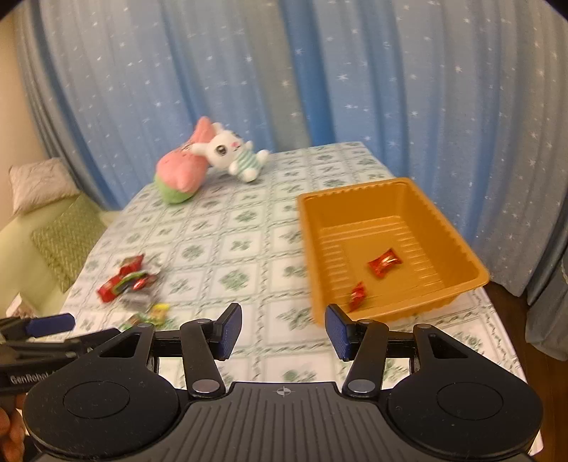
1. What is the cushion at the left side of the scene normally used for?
Resting or leaning against comfortably
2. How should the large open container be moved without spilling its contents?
Keep it level and move it slowly.
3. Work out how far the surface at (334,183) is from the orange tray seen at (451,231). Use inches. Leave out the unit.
12.9
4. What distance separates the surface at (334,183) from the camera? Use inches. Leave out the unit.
23.6
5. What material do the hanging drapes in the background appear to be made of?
They appear to be made of fabric.
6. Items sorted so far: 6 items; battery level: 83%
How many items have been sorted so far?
6 items
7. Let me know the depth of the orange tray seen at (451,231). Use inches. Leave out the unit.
12.4
